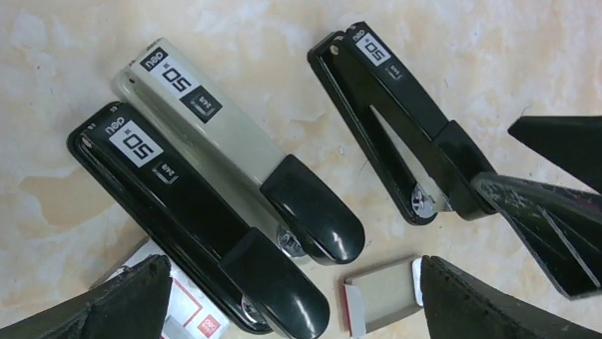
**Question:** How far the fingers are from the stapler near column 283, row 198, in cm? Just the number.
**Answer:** 6.5

